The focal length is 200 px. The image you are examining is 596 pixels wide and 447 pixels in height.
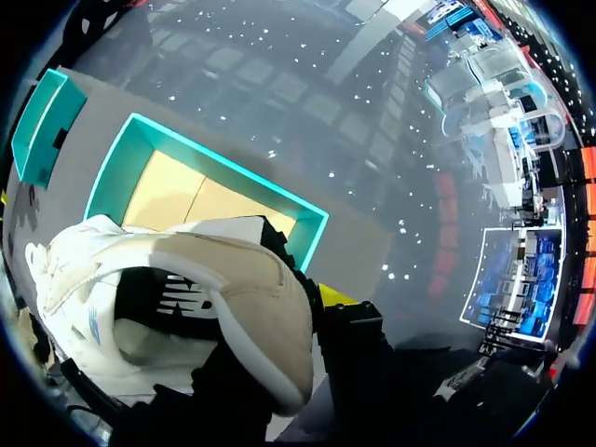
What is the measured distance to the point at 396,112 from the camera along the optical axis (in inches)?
21.50

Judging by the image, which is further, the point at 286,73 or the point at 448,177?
the point at 448,177

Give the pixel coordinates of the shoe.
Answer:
(187, 290)

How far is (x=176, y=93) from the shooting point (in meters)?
0.34

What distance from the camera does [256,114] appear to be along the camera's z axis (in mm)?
404

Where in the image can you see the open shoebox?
[307,223]

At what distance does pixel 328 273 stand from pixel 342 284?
5.2 cm

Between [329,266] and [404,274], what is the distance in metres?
0.27

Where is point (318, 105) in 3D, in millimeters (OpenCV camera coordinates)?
(40, -280, 453)

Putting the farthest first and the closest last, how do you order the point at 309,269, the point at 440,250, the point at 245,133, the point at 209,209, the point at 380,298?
the point at 440,250, the point at 380,298, the point at 309,269, the point at 245,133, the point at 209,209

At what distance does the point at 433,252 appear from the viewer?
0.58 m

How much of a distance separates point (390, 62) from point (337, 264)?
79.6cm

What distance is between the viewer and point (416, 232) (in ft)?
1.81

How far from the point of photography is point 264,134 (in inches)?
16.11

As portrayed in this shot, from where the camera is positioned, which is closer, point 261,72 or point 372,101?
point 261,72

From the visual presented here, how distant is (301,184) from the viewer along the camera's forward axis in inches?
17.07

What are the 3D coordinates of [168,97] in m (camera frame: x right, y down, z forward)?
(-0.325, -0.284, 0.332)

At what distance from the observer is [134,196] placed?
30.6 cm

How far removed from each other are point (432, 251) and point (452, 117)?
27.60 inches
